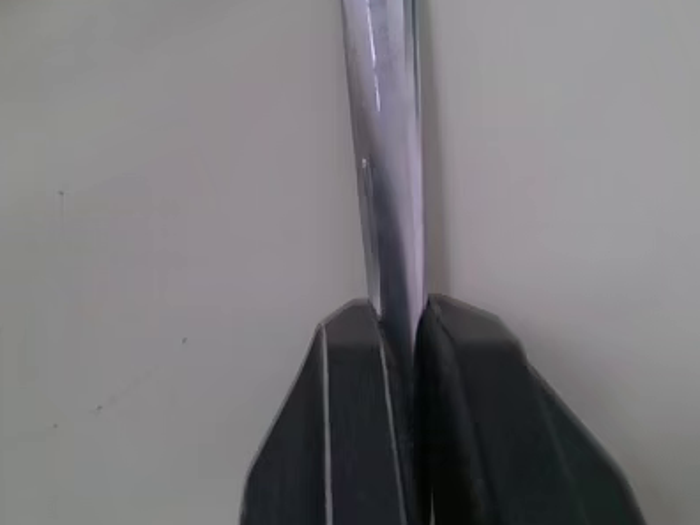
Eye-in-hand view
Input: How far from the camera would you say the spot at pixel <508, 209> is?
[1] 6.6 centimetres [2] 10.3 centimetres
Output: [2] 10.3 centimetres
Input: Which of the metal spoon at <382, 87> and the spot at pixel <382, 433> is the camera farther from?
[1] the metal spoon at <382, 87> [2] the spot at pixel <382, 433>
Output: [1] the metal spoon at <382, 87>
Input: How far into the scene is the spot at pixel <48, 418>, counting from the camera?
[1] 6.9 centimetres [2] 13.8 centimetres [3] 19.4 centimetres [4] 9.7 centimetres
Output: [4] 9.7 centimetres
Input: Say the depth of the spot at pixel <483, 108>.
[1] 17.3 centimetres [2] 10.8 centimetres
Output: [2] 10.8 centimetres
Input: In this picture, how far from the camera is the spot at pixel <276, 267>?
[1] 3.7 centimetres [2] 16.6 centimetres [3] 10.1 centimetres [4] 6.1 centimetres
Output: [3] 10.1 centimetres
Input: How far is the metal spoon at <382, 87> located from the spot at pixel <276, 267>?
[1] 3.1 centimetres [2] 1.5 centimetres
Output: [1] 3.1 centimetres
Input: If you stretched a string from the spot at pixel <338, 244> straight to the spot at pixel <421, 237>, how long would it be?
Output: 1.2 centimetres
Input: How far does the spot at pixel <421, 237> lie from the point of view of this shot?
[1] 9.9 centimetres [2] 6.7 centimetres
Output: [1] 9.9 centimetres
